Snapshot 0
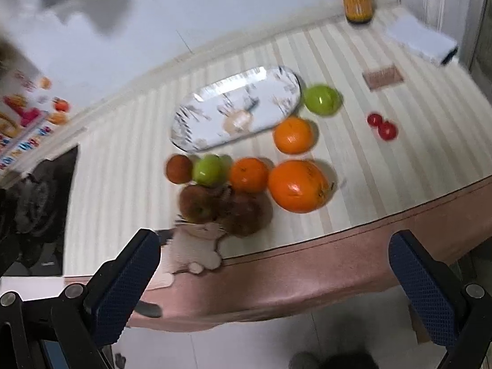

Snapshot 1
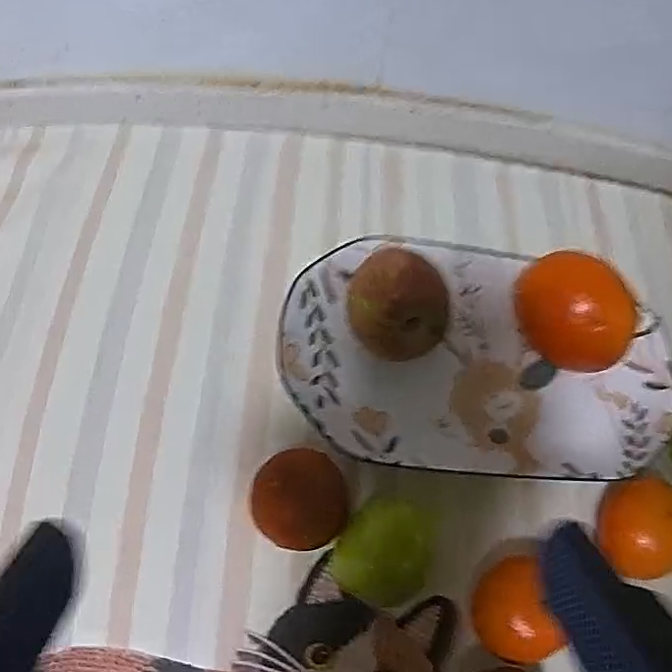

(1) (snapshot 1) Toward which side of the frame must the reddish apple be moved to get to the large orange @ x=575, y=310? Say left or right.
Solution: right
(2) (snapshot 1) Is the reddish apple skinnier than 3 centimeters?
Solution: nope
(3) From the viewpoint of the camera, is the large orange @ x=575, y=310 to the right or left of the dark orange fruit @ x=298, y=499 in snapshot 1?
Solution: right
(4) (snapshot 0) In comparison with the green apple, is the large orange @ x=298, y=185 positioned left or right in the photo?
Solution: right
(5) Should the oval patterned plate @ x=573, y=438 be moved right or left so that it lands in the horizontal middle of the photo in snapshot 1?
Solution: left
